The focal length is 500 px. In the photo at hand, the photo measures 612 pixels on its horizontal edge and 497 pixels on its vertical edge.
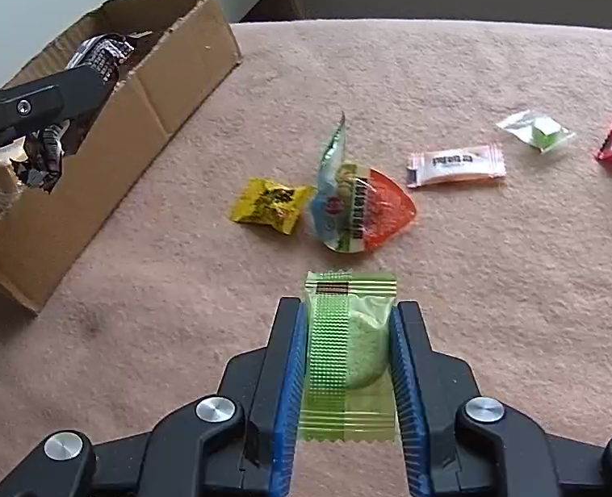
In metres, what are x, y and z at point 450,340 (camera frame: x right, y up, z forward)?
(0.057, -0.038, 0.191)

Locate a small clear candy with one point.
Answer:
(535, 133)

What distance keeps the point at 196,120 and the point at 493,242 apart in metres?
0.221

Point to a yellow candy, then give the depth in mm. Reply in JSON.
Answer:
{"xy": [269, 206], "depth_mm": 252}

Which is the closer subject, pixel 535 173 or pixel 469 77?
pixel 535 173

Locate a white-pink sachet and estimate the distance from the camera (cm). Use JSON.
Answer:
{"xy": [454, 165], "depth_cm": 23.5}

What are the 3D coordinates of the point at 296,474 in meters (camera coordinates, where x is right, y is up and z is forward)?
(-0.005, -0.087, 0.176)

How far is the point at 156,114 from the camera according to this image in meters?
0.309

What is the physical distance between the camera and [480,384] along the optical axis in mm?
176

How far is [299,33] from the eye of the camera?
36.2 centimetres

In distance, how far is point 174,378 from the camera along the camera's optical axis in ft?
0.712

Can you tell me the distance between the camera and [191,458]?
7.1cm

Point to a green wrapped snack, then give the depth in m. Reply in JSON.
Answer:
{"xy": [350, 357], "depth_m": 0.117}

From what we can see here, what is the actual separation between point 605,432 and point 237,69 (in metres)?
0.338

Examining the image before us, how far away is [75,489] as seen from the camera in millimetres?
63

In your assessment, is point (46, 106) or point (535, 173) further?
point (535, 173)

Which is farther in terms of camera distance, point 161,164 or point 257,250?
point 161,164

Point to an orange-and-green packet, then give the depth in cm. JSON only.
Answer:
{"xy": [360, 208], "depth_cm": 22.5}

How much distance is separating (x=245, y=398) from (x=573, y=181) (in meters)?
0.196

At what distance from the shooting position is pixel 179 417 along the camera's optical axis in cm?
8.1

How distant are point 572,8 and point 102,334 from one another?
754 mm

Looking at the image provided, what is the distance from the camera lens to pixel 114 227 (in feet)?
0.969

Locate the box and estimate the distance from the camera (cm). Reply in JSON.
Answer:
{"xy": [146, 115], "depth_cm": 30.2}
